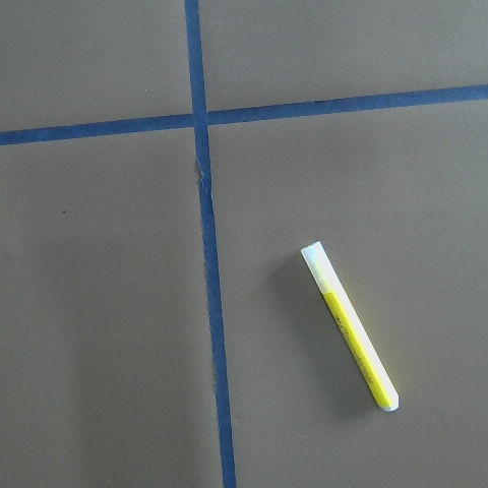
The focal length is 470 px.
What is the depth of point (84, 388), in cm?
36.2
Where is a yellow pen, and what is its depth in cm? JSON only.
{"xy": [363, 351], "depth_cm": 33.9}
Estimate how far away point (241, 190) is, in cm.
35.1
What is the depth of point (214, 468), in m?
0.358
